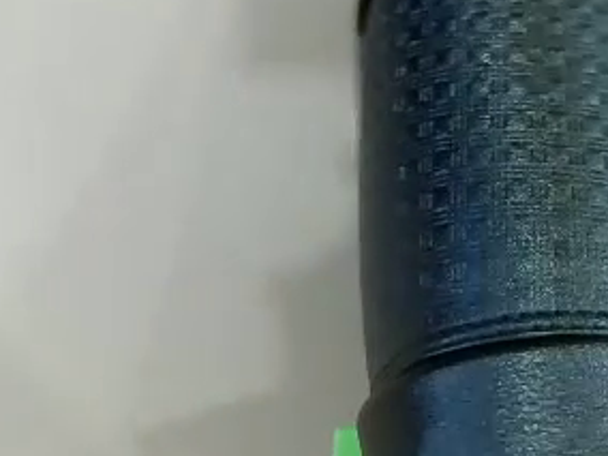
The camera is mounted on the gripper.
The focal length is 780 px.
Operator: Find the distance between pixel (326, 219) and the camera. Report lengths in centimetres.
Robot: approximately 17.5 cm
Operator: Which of pixel (183, 39) and pixel (474, 337) is at the front, depth-wise?
Robot: pixel (474, 337)
Operator: Has pixel (195, 296) got more than 10 cm of space between it and the camera? Answer yes or no.
Robot: yes
Operator: Depth-wise, pixel (399, 26) or pixel (142, 409): which comes first?
Robot: pixel (399, 26)
